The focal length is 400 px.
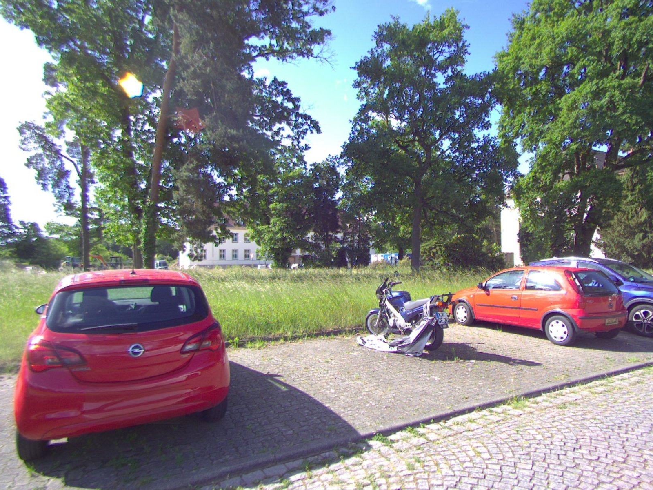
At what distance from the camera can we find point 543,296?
24.7 ft

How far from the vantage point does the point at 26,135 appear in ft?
131

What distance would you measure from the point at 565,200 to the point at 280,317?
81.8ft

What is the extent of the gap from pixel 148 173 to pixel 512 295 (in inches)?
930

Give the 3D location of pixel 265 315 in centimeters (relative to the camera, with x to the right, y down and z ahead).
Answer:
(-128, 143, 856)

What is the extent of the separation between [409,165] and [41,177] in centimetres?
3630

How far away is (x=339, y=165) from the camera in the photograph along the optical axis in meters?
26.2

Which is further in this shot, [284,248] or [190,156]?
[284,248]

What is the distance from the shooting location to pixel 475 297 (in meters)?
9.08

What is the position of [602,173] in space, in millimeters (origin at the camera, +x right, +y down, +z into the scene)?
(17486, -4346, 24604)

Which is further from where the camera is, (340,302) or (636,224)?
(636,224)

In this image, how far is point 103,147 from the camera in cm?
2804

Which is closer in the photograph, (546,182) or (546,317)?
(546,317)

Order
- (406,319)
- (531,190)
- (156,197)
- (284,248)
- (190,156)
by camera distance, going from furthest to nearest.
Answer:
(284,248) > (531,190) > (156,197) > (190,156) > (406,319)

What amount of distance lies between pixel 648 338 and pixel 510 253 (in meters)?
54.1

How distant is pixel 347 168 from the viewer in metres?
28.3

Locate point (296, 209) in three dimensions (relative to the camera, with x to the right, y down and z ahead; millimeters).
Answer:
(-4084, -4610, 54962)

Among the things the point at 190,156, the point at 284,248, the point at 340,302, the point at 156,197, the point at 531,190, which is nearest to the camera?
the point at 340,302

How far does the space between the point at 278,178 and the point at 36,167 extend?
82.5 feet

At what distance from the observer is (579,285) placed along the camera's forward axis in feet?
23.7

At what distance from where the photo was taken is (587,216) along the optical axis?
2830cm

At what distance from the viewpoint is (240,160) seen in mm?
27130

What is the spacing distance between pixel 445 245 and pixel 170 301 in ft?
110
